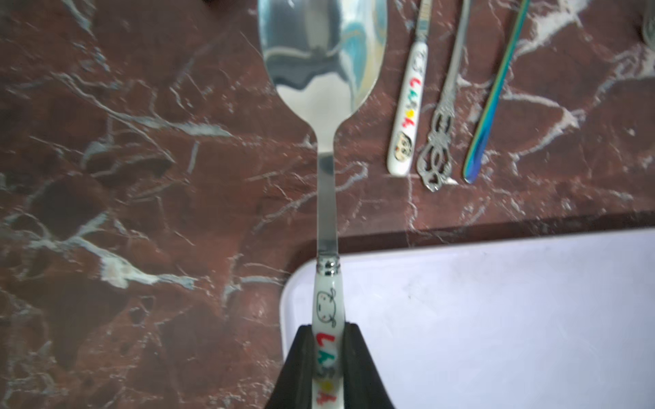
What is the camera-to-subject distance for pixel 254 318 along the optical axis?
173mm

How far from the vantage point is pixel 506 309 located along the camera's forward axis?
0.179m

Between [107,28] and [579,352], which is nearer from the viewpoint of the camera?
[107,28]

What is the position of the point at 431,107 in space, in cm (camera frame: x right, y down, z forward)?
(7.6, -6.5, 16.7)

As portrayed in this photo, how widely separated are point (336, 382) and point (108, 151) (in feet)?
0.637

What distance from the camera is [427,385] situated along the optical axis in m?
0.182

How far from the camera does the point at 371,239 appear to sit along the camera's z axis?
17.2 cm

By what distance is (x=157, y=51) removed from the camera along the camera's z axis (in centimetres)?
15.2

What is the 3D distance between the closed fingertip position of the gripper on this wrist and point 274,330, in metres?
0.098

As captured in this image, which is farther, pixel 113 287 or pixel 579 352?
pixel 579 352

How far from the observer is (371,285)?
6.75 inches

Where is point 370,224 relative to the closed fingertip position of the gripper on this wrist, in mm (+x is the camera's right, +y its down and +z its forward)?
(32, -36, 76)

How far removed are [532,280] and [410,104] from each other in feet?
0.524

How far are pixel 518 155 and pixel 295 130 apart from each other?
167 mm

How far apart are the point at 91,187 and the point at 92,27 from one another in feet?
0.321

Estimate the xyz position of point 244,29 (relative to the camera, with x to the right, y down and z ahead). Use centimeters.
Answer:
(-5.5, -10.9, 15.4)

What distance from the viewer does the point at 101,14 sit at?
14.8 centimetres

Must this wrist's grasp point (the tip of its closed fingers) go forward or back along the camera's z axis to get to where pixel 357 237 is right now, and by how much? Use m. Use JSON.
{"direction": "forward", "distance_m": 0.076}

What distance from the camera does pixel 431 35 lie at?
16.1 centimetres

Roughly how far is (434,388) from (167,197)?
0.244 m

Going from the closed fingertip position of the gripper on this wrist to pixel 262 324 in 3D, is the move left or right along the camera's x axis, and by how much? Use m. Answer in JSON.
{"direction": "left", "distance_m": 0.049}

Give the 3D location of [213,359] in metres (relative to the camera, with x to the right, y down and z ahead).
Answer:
(-0.086, 0.112, 0.175)

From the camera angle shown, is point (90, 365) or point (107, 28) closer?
point (107, 28)

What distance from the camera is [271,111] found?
16.0 centimetres

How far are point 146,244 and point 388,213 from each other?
0.580 ft
